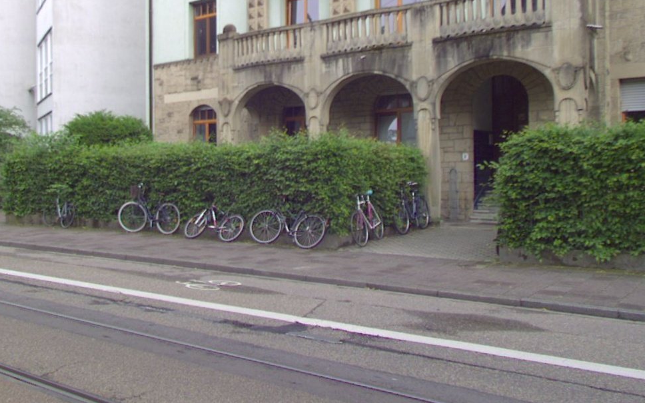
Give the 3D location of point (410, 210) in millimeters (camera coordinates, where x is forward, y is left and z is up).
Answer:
(14980, -1859, -163)

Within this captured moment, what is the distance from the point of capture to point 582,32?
1406cm

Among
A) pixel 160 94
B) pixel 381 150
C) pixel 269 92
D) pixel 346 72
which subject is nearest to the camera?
pixel 381 150

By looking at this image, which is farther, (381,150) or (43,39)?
(43,39)

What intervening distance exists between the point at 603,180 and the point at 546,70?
4881mm

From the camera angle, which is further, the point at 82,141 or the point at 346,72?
the point at 82,141

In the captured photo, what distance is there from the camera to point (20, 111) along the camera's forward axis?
3313cm

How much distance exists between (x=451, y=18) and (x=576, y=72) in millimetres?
2928

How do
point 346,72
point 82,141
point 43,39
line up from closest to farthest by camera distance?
point 346,72
point 82,141
point 43,39

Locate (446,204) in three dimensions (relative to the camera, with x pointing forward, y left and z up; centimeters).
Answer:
(1720, -301, -4)

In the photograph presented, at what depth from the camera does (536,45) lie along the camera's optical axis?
1452cm

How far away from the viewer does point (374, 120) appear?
730 inches

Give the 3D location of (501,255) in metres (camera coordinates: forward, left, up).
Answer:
(11.64, -2.89, -0.85)

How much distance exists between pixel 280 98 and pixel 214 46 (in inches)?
141

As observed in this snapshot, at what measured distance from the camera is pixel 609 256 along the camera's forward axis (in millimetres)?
10120

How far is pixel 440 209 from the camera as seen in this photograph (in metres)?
16.0

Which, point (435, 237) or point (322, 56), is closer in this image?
point (435, 237)

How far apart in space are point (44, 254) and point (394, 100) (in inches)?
459

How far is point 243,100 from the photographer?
19.0 meters

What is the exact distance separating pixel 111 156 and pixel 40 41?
18254 millimetres

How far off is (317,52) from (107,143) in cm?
657

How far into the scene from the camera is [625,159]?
10043 millimetres

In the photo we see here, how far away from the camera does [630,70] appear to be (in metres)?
15.5
